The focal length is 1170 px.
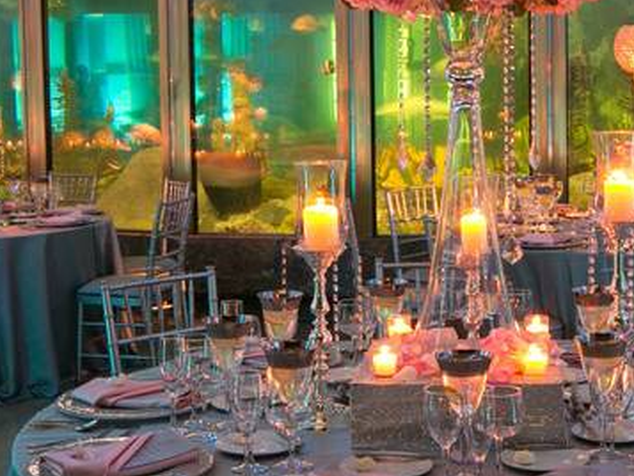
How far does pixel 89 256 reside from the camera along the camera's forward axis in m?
6.90

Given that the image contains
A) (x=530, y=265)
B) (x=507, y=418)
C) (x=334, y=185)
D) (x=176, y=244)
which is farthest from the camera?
(x=176, y=244)

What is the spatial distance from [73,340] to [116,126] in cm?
275

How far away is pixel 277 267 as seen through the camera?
337 inches

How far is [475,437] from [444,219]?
1.80ft

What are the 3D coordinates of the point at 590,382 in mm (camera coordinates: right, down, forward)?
(602, 318, 2538)

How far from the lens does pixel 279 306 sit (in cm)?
278

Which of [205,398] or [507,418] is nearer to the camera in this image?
[507,418]

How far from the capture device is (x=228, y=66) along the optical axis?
8.77 metres

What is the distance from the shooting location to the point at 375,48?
8.40 metres

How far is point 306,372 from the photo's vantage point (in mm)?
2380

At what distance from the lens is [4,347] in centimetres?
639

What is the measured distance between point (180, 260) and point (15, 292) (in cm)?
100

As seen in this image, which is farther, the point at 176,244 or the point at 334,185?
the point at 176,244

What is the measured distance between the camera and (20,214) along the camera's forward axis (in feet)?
23.6

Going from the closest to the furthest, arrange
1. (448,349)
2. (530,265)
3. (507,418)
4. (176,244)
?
(507,418) → (448,349) → (530,265) → (176,244)

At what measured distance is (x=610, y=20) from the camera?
8.22 m

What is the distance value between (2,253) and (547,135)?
12.6 ft

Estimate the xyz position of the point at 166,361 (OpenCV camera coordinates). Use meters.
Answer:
(-0.41, 0.33, 3.29)

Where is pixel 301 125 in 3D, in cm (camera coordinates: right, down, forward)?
(-11, -84, 865)

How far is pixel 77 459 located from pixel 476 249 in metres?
0.99

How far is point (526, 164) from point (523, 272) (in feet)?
9.15
